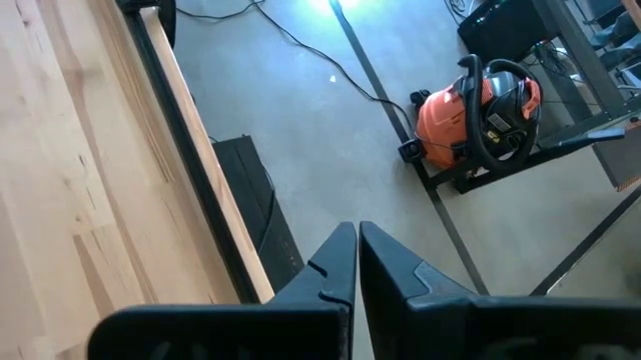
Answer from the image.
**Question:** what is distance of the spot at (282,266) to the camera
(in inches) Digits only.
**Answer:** 32.3

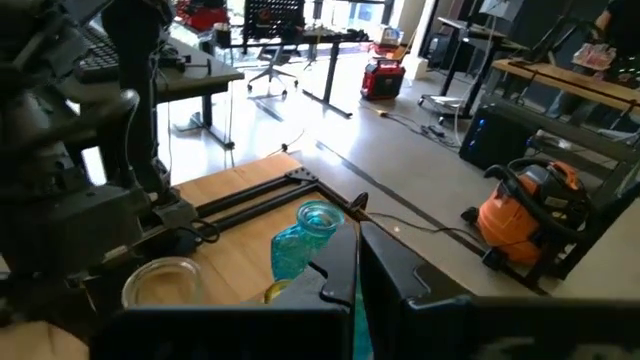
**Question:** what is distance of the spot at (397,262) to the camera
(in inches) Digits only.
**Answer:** 2.9

